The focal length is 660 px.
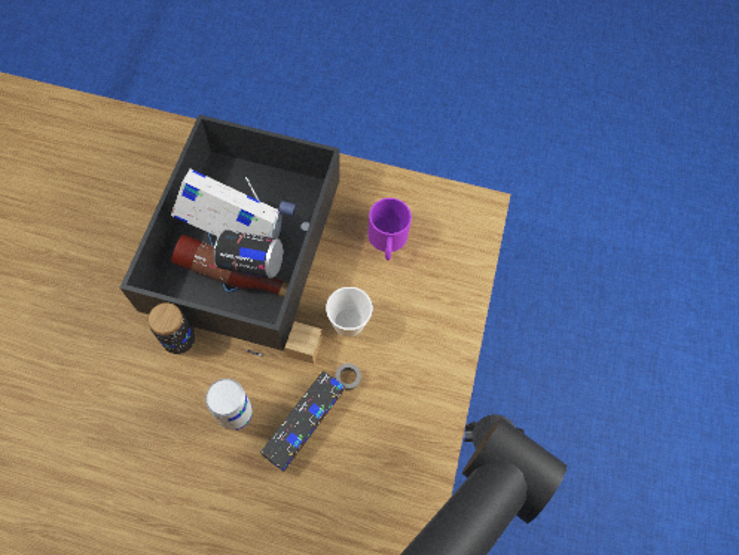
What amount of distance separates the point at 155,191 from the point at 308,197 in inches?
12.90

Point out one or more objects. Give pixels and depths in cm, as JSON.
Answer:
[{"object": "block", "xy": [304, 342], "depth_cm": 123.0}, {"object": "box", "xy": [302, 421], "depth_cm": 118.8}, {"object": "cup", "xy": [348, 310], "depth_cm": 131.5}, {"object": "can", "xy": [249, 253], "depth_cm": 118.6}]

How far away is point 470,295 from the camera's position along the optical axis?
4.409ft

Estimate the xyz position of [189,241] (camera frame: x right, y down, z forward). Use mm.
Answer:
(-346, -69, 1266)

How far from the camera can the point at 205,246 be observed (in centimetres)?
127.2

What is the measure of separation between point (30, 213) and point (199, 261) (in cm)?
41.6

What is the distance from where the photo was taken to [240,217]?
122.4cm

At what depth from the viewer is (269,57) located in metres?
2.401

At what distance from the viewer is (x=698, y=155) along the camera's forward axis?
7.570 feet

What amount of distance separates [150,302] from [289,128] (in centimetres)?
120.4

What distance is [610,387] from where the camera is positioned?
1961 millimetres

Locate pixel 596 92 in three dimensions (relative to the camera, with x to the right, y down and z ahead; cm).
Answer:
(81.7, -66.4, 239.9)

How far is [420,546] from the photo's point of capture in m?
0.757

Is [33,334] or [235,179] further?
[235,179]

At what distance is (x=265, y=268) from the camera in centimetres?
118.5

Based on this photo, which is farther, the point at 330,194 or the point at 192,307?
the point at 330,194

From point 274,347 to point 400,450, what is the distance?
0.305 meters

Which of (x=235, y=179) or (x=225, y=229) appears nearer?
(x=225, y=229)
